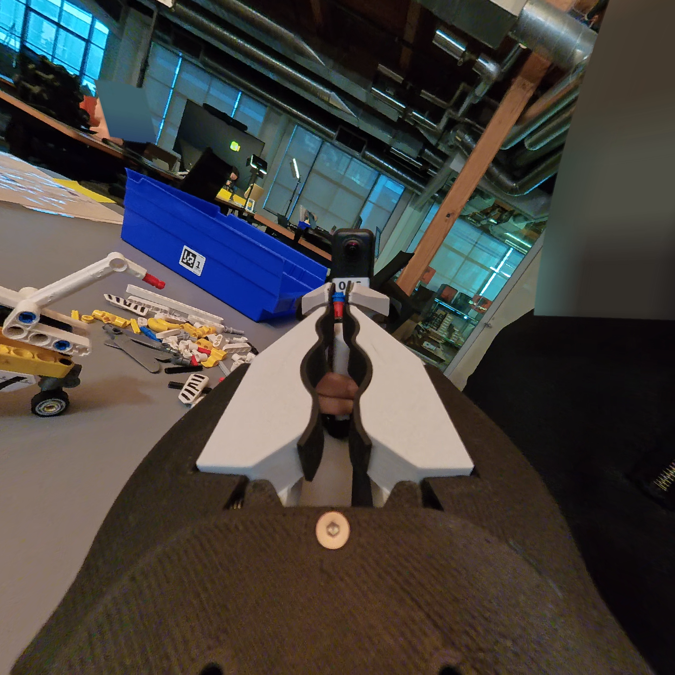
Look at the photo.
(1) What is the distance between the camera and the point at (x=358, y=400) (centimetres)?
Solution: Looks like 8.2 cm.
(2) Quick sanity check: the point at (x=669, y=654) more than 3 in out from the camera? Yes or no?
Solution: yes
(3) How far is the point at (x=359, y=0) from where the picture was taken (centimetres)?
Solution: It's about 302.0 cm away.
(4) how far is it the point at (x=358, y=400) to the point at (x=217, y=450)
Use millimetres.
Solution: About 39 mm, straight-line.
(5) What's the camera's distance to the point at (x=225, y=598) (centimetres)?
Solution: Looks like 4.3 cm.
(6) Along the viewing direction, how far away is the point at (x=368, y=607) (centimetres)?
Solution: The depth is 4.2 cm.
